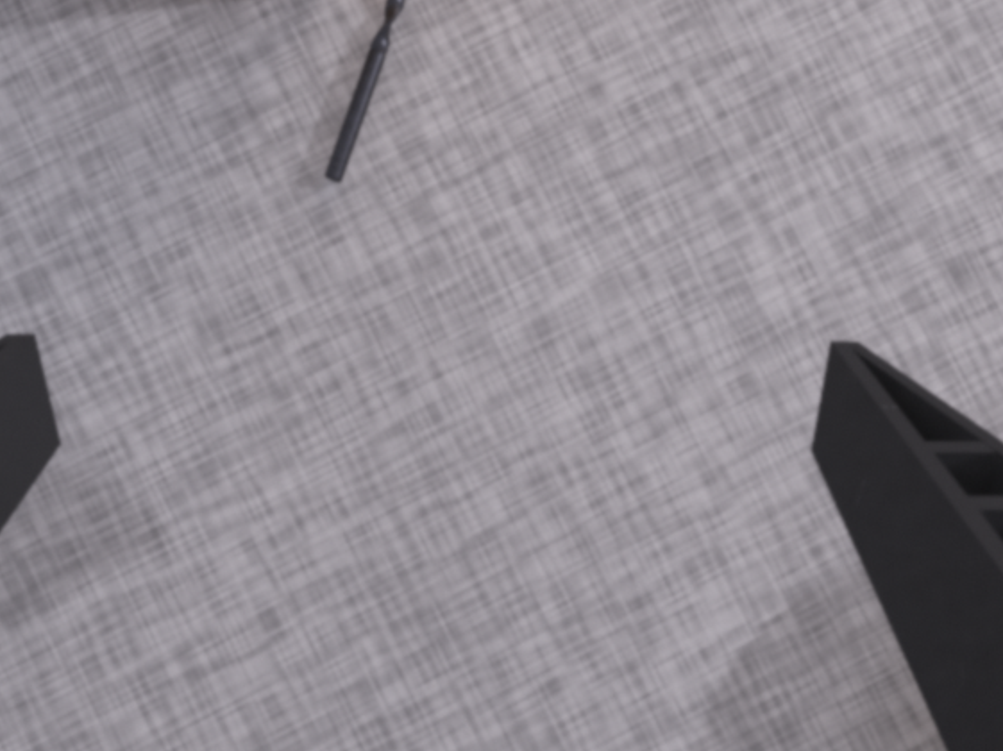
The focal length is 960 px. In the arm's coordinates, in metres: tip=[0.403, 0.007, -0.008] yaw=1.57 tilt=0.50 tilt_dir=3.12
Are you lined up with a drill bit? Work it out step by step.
Drill bit: at (376, 56)
Going straight down, the gripper lands at: (453, 388)
Gap right in the picture ≈ -0.015 m
Gap up in the picture ≈ 0.066 m
Picture right, in the arm's axes = (cos(yaw), sin(yaw)) = (cos(1.57), sin(1.57)) = (0.001, 1.000)
Picture up, in the arm's axes = (-sin(yaw), cos(yaw)) = (-1.000, 0.001)
Move = gap right × picture right + gap up × picture up = -0.015 × (0.001, 1.000) + 0.066 × (-1.000, 0.001) = (-0.066, -0.015) m
Goal = tip + move = (0.403, 0.007) + (-0.066, -0.015) = (0.337, -0.008) m
Length of the move = √((-0.066)² + (-0.015)²) = 0.068 m
Lined up (within 0.02 m)? 0.068 ≥ 0.02, so no
